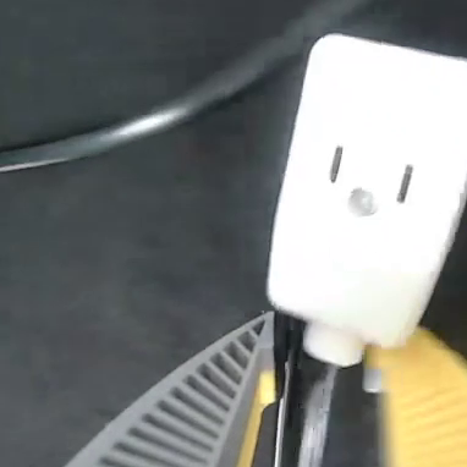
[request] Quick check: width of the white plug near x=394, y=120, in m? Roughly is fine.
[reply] 0.03 meters.
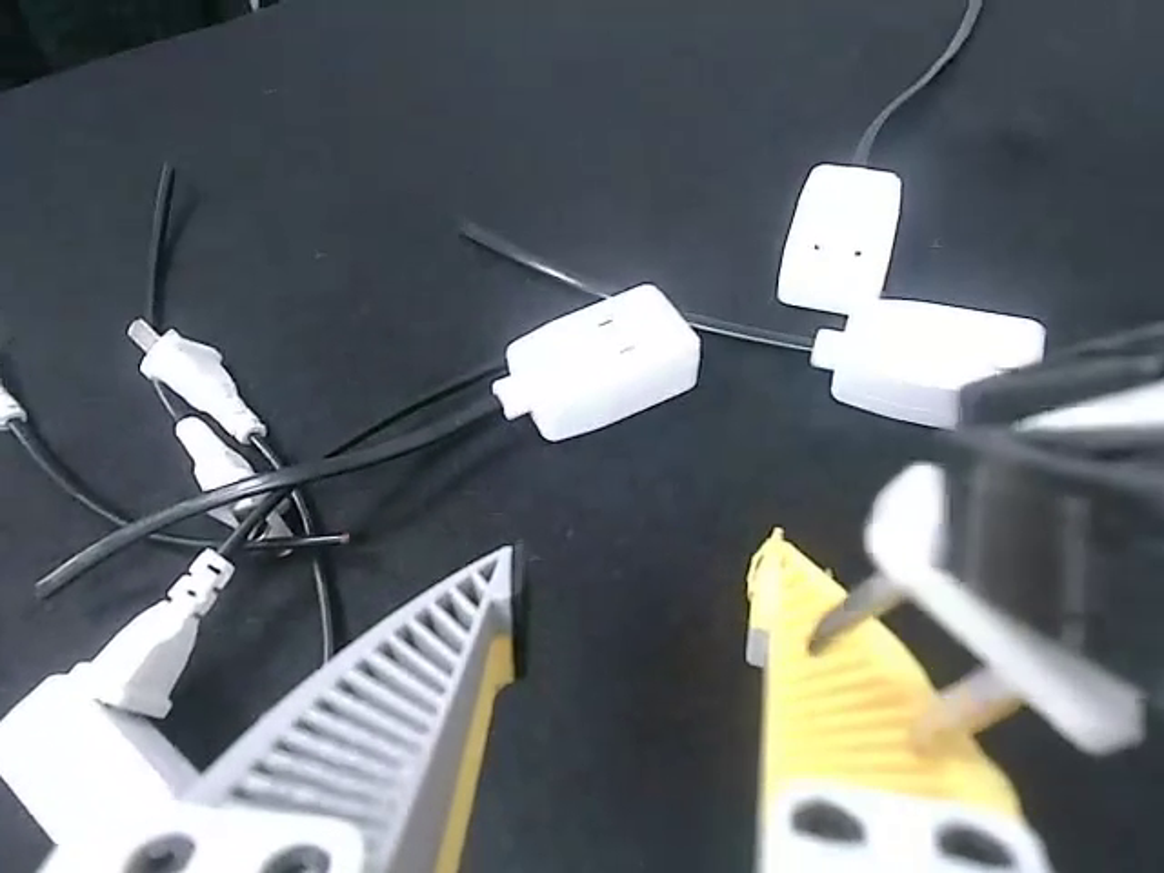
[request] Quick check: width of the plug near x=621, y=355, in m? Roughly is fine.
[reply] 0.03 meters.
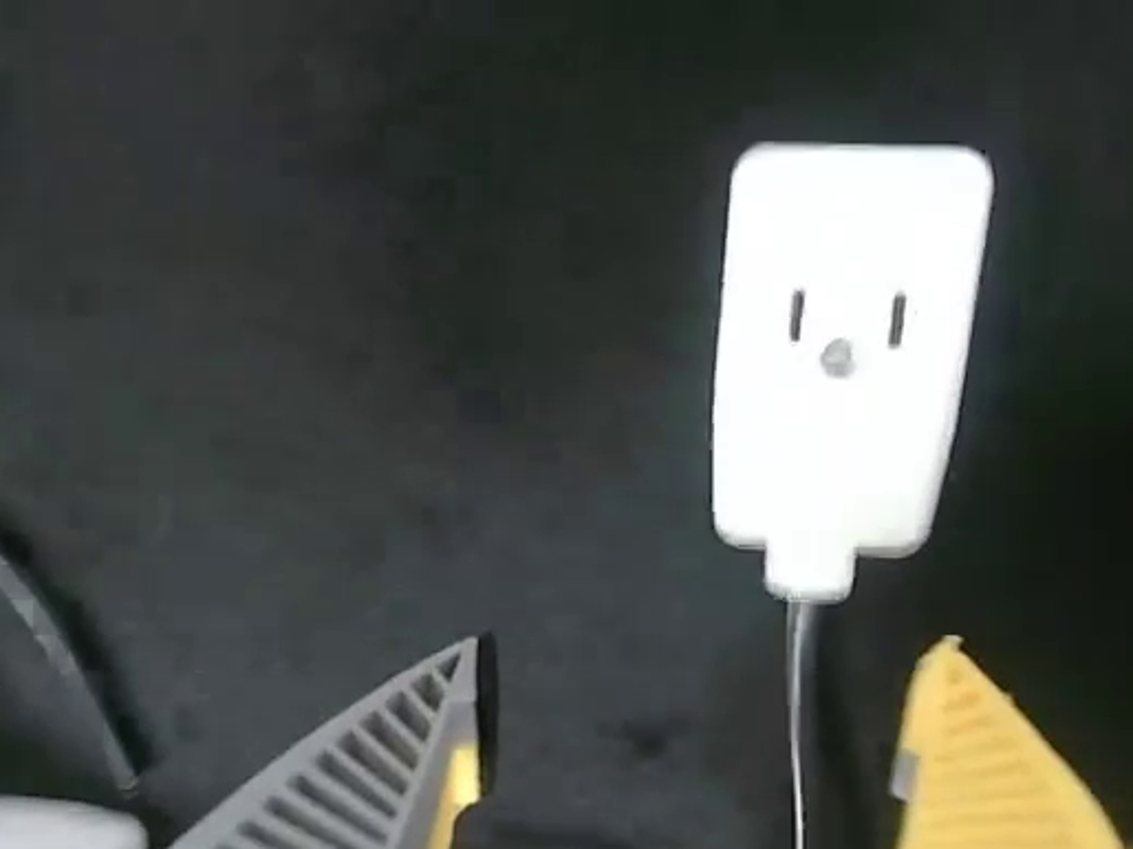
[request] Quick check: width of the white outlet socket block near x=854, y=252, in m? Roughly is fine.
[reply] 0.03 meters.
